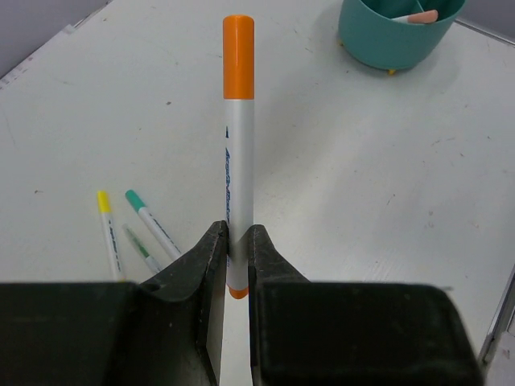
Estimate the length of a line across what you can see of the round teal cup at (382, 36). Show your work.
Real span ≈ 13.2 cm
Edges: (339, 36), (442, 36)
Apparent span = 442 − 339 = 103 px
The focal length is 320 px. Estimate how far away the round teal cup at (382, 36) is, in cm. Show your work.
Depth = focal length × real span / apparent span = 320 × 13.2 / 103 = 41.0 cm
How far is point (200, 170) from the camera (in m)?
0.410
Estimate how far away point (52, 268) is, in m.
0.364
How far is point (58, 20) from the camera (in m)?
0.509
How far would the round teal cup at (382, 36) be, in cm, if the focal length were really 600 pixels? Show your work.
Depth = focal length × real span / apparent span = 600 × 13.2 / 103 = 76.9 cm
